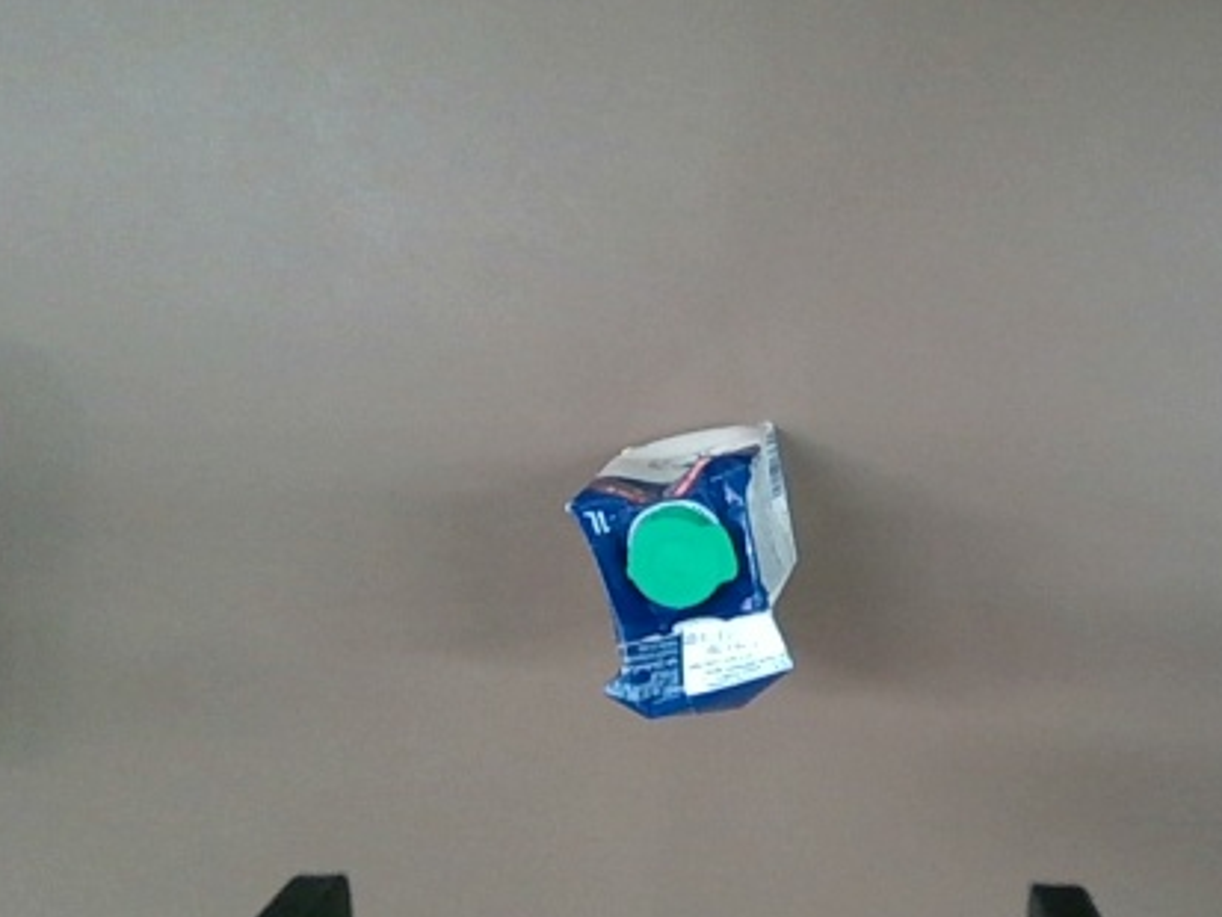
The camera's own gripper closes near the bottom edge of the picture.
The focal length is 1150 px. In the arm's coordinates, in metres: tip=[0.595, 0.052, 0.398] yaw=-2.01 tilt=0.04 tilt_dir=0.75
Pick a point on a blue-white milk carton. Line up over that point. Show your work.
Blue-white milk carton: at (684, 566)
Going straight down, the gripper lands at: (762, 612)
Error right in the image ≈ -0.024 m
Error up in the image ≈ 0.016 m
Image right, in the arm's axes = (cos(yaw), sin(yaw)) = (cos(-2.01), sin(-2.01)) = (-0.425, -0.905)
Image up, in the arm's axes = (-sin(yaw), cos(yaw)) = (0.905, -0.425)
Move = error right × image right + error up × image up = -0.024 × (-0.425, -0.905) + 0.016 × (0.905, -0.425) = (0.025, 0.015) m
New position = tip + move = (0.595, 0.052) + (0.025, 0.015) = (0.620, 0.067) m
Distance to move = √(0.025² + 0.015²) = 0.029 m
Lined up to begin with (within 0.02 m)? 0.029 ≥ 0.02, so no
